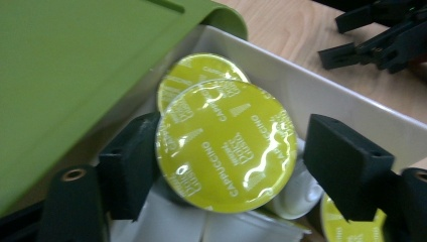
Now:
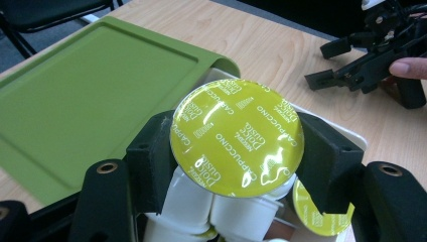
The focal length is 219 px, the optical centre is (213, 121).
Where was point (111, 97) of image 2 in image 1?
[40, 62]
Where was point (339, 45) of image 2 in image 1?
[359, 16]
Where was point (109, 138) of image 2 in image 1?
[22, 131]
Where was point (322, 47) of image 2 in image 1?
[338, 18]
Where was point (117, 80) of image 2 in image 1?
[55, 36]
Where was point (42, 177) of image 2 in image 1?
out of view
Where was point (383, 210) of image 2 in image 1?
on the gripper
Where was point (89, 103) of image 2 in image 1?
[0, 71]
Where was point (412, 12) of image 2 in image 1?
out of view
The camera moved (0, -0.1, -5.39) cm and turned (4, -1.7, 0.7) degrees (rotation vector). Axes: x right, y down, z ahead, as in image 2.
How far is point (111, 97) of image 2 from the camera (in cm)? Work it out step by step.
In image 1: (40, 62)
Lens distortion: small
With the camera's turn undone = (40, 62) rotated by (-4, 1.7, -0.7) degrees = (52, 81)
Shift in x = 52 − 111 = -59 px
Pixels from centre = 52 − 213 = -161 px
Depth = (focal length × move right − pixels from centre × move ahead) ÷ shift = (219 × 0 − (-161) × (-5.39)) ÷ (-59) = (0 − 867.79) ÷ (-59) = -867.79 ÷ (-59) = 14.7 cm
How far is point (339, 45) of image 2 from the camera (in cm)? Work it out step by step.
In image 1: (359, 16)
Lens distortion: small
With the camera's turn undone = (359, 16) rotated by (-4, 1.7, -0.7) degrees = (363, 31)
Shift in x = 363 − 339 = 24 px
Pixels from centre = 363 − 213 = 150 px
Depth = (focal length × move right − pixels from centre × move ahead) ÷ shift = (219 × 0 − 150 × (-5.39)) ÷ 24 = (0 − (-808.5)) ÷ 24 = 808.5 ÷ 24 = 33.7 cm
